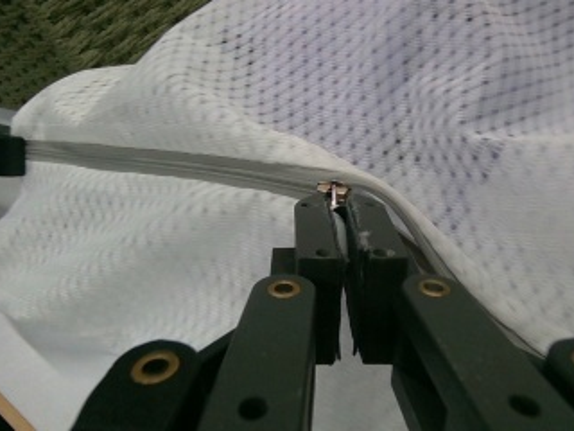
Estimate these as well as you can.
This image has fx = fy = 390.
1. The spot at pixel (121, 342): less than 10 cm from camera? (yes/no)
No.
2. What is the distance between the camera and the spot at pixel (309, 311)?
6.4 cm.
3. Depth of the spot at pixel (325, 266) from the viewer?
7.6 cm.
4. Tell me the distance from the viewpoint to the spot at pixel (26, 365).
19.1 cm.
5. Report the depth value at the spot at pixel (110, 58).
27.6 cm.
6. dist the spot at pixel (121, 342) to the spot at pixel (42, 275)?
6.6 cm.
